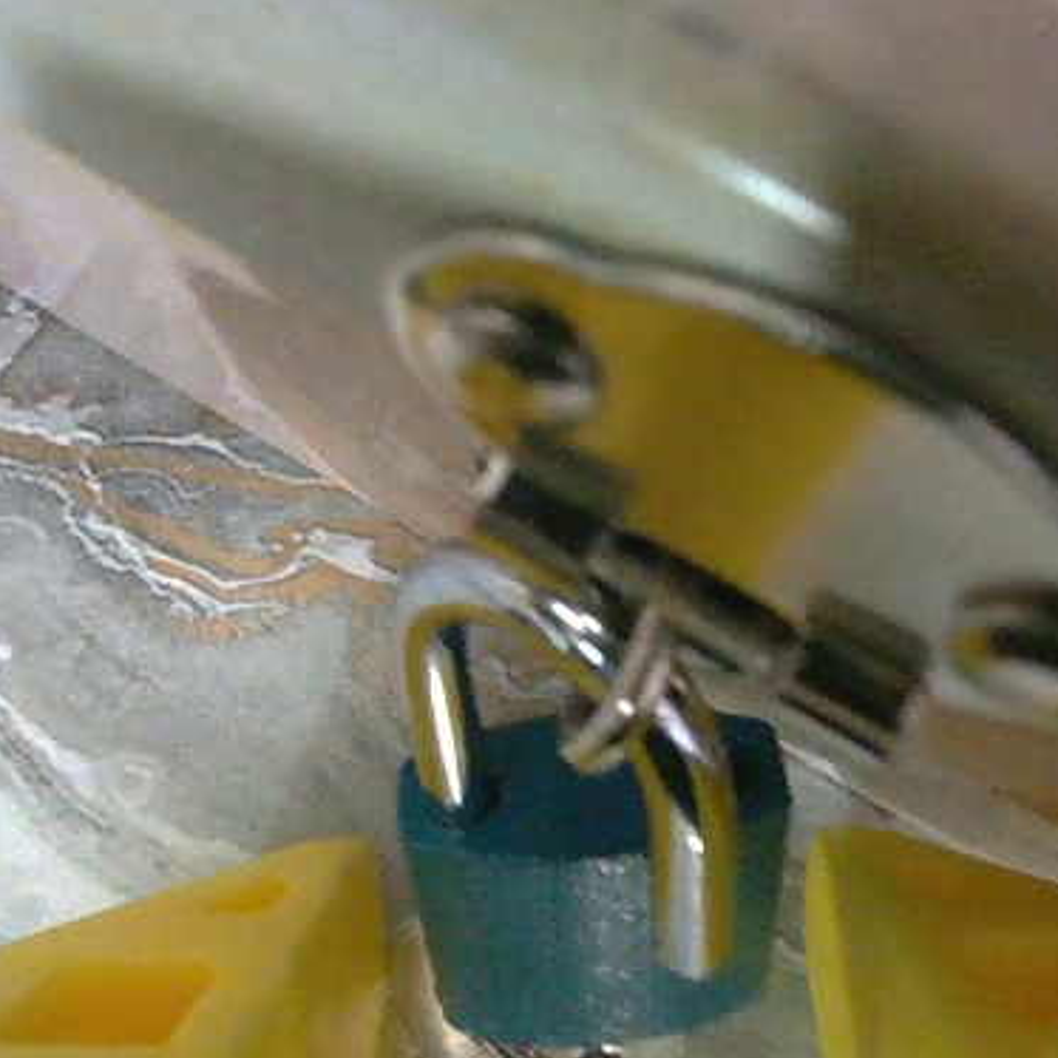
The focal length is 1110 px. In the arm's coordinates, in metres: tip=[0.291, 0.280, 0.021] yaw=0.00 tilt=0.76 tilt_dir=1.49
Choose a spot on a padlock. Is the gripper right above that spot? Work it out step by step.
Padlock: at (599, 906)
Going straight down, the gripper lands at: (596, 887)
Offset right in the image ≈ -0.001 m
Offset up in the image ≈ -0.001 m
Image right, in the arm's axes = (cos(yaw), sin(yaw)) = (cos(0.00), sin(0.00)) = (1.000, 0.000)
Image up, in the arm's axes = (-sin(yaw), cos(yaw)) = (0.000, 1.000)
Move = offset right · image right + offset up · image up = -0.001 · (1.000, 0.000) + (-0.001) · (0.000, 1.000) = (-0.001, -0.001) m
Target = tip + move = (0.291, 0.280) + (-0.001, -0.001) = (0.290, 0.279) m
Length of the move = √((-0.001)² + (-0.001)²) = 0.001 m
Lined up (within 0.02 m)? 0.001 < 0.02, so yes
